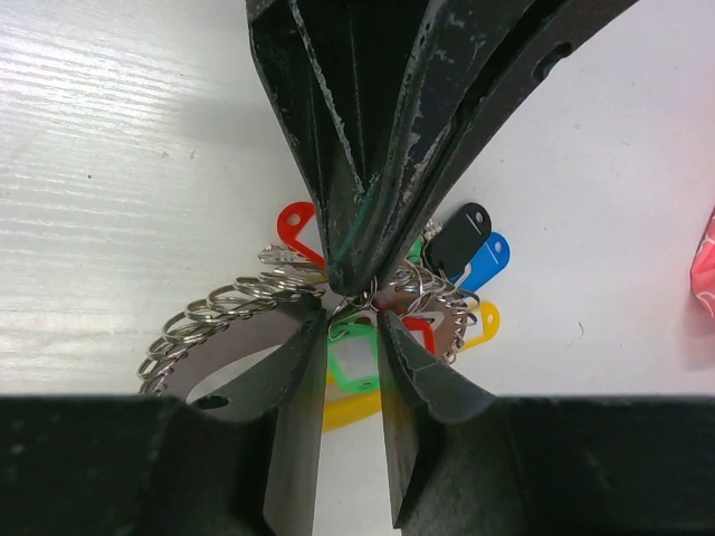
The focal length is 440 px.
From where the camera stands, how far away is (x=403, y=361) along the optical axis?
0.318ft

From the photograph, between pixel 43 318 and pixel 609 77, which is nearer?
pixel 43 318

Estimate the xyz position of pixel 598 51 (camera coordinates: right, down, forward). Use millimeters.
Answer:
(146, -132, 261)

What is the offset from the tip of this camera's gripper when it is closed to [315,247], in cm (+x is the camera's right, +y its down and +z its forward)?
(-1.7, -2.7, 4.6)

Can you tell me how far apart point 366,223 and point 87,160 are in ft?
0.382

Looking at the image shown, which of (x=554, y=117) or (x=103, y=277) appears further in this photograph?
(x=554, y=117)

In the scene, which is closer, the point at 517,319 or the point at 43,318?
the point at 43,318

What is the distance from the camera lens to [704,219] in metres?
0.317

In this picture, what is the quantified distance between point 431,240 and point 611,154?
0.148 meters

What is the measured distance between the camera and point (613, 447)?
0.031 meters

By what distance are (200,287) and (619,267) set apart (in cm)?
25.8

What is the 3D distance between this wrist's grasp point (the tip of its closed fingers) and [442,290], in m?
0.049

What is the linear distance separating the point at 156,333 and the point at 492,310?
16.9 centimetres

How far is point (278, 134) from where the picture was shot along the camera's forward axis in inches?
7.37

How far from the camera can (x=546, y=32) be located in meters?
0.080

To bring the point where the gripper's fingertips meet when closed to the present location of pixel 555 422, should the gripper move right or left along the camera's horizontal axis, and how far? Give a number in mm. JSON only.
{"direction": "right", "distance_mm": 17}

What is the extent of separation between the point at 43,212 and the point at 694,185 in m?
0.388

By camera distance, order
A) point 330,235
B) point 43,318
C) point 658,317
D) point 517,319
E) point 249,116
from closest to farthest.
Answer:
point 330,235
point 43,318
point 249,116
point 517,319
point 658,317

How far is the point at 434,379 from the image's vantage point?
0.087m

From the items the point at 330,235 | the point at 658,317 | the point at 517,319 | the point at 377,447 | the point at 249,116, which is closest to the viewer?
the point at 330,235

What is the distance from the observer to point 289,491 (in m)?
0.069

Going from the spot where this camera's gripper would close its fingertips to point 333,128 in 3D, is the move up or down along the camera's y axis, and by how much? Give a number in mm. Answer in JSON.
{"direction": "up", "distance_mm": 54}

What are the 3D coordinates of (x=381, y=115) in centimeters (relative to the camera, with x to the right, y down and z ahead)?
(0.6, -3.5, 10.0)

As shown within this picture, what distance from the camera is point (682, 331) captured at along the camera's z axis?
31.6 cm

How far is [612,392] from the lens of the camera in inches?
11.38

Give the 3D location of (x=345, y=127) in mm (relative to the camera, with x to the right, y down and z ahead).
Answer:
(-3, -35, 107)
